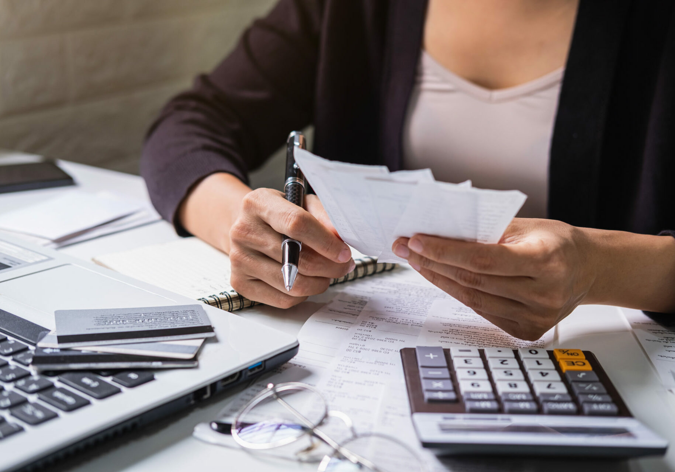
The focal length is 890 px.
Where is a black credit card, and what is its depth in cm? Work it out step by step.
Pixel: (100, 361)
Edges: (33, 358), (198, 363)
Size in the image = √((198 - 33)² + (363 - 358)²) = 165 px
Real size ≈ 8.3 cm
Distance = focal length × real size / size in the image = 890 × 8.3 / 165 = 44.8 cm
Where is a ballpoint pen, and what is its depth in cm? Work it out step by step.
Pixel: (296, 198)
Edges: (288, 290), (296, 131)
Size in the image = √((296 - 288)² + (290 - 131)²) = 159 px
Real size ≈ 10.7 cm
Distance = focal length × real size / size in the image = 890 × 10.7 / 159 = 59.9 cm
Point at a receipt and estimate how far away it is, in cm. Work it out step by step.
Pixel: (404, 205)
Edges: (315, 191), (509, 219)
Size in the image = √((509 - 315)² + (219 - 191)²) = 196 px
Real size ≈ 10.4 cm
Distance = focal length × real size / size in the image = 890 × 10.4 / 196 = 47.2 cm
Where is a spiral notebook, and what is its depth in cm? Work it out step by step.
Pixel: (200, 270)
Edges: (92, 259), (392, 267)
Size in the image = √((392 - 92)² + (267 - 259)²) = 300 px
Real size ≈ 21.2 cm
Distance = focal length × real size / size in the image = 890 × 21.2 / 300 = 62.9 cm
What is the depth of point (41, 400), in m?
0.426
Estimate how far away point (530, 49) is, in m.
0.782
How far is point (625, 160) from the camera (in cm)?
77.5
